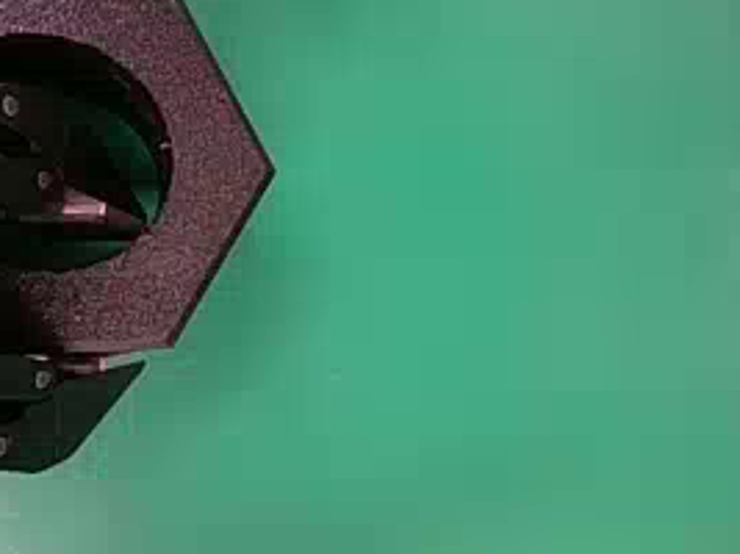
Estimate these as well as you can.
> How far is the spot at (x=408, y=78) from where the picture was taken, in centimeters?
The camera is 25.1 cm from the spot at (x=408, y=78).
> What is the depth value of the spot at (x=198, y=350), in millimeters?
About 205 mm.
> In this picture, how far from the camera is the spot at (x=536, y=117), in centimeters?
Roughly 28.5 cm from the viewpoint.
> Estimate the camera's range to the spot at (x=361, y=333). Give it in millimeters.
About 236 mm from the camera.
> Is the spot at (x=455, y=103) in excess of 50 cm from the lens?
no
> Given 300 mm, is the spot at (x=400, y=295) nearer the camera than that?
yes
